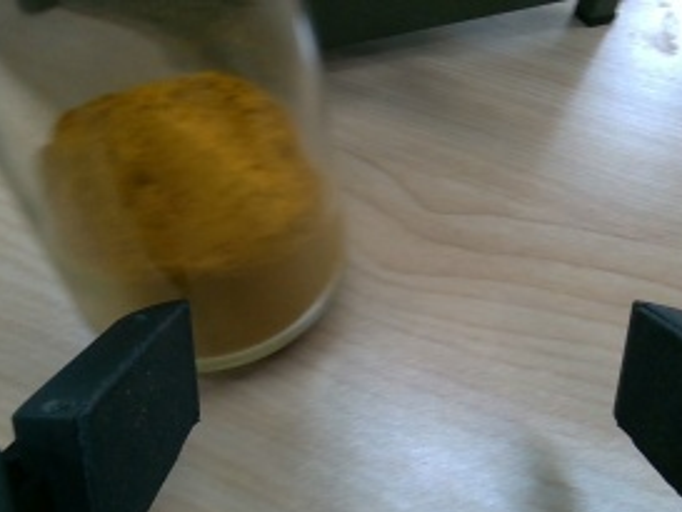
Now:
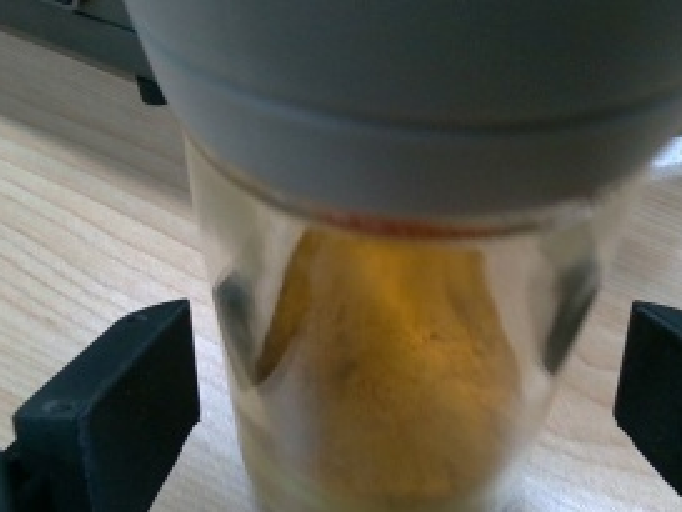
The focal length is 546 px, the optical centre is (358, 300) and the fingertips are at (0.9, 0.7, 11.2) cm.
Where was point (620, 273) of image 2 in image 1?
[475, 134]
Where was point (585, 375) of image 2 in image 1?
[421, 217]
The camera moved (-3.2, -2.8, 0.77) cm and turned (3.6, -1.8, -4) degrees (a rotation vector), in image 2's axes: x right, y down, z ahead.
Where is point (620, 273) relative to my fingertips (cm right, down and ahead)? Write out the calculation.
Same point in image 1: (475, 134)
Lens distortion: small
Corrected for the turn = (475, 134) rotated by (-3.6, 1.8, 4) degrees = (501, 179)
Shift in x = 501 - 620 = -119 px
Pixels from centre = 501 - 358 = 143 px
Depth = (focal length * move right - pixels from centre * move ahead) / shift = (546 * (-3.2) - 143 * 0.77) / (-119) = (-1747.2 - 110.11) / (-119) = -1857.31 / (-119) = 15.6 cm
Right of the camera = (x - centre x) * depth / focal length = (620 - 358) * 15.6 / 546 = 7.5 cm
Down from the camera = (y - centre y) * depth / focal length = (273 - 300) * 15.6 / 546 = -0.8 cm
Offset = (right, down, depth) - fingertips = (7.5, -0.8, 15.6) - (0.9, 0.7, 11.2) = (6.6, -1.5, 4.4) cm
Between the fingers? no
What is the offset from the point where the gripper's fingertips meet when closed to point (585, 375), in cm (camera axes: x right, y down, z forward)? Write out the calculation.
Same point in image 1: (421, 217)
Lens distortion: small
Corrected for the turn = (421, 217) rotated by (-3.6, 1.8, 4) degrees = (442, 257)
Shift in x = 442 - 585 = -143 px
Pixels from centre = 442 - 358 = 84 px
Depth = (focal length * move right - pixels from centre * move ahead) / shift = (546 * (-3.2) - 84 * 0.77) / (-143) = (-1747.2 - 64.68) / (-143) = -1811.88 / (-143) = 12.7 cm
Right of the camera = (x - centre x) * depth / focal length = (585 - 358) * 12.7 / 546 = 5.3 cm
Down from the camera = (y - centre y) * depth / focal length = (375 - 300) * 12.7 / 546 = 1.7 cm
Offset = (right, down, depth) - fingertips = (5.3, 1.7, 12.7) - (0.9, 0.7, 11.2) = (4.4, 1.0, 1.5) cm
Between the fingers? maybe
